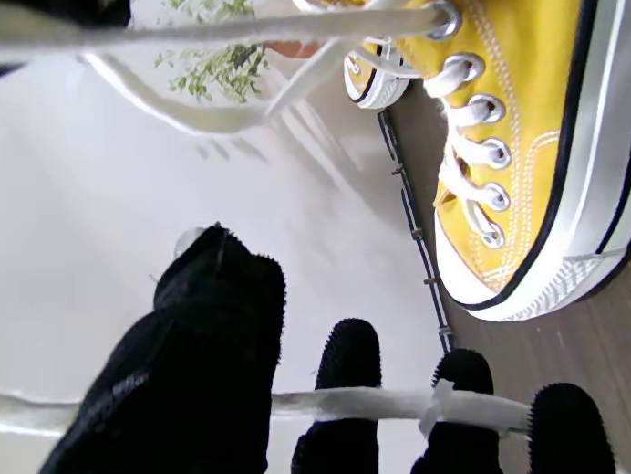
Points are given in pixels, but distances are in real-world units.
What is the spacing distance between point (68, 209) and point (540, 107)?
437 mm

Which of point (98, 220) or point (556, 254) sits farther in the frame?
point (98, 220)

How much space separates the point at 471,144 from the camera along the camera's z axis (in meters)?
0.155

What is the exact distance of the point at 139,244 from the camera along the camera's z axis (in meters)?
0.461

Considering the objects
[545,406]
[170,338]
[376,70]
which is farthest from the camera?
[376,70]

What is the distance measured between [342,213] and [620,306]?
322 mm

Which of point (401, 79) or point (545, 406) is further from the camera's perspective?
point (401, 79)

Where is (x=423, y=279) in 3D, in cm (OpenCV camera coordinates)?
(10.6, 4.2, 48.8)

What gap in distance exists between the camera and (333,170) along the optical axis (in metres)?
0.501

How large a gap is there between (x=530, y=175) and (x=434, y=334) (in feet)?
1.155

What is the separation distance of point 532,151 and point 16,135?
0.481 metres

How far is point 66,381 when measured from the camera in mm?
427

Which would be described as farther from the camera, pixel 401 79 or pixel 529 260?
pixel 401 79

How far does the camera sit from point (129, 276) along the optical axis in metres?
0.453

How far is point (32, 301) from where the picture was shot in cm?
44.0

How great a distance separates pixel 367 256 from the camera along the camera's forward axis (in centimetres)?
48.4

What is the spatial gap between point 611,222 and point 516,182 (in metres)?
0.031

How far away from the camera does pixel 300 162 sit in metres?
0.498

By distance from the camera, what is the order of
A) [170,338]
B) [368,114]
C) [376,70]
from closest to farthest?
[170,338], [376,70], [368,114]

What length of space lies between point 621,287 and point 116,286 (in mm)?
398

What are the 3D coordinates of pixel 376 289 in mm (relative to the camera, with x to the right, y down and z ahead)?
(58, 50, 476)

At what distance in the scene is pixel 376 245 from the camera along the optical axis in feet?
1.601

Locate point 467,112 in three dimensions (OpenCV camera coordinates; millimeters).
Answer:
(44, -36, 146)
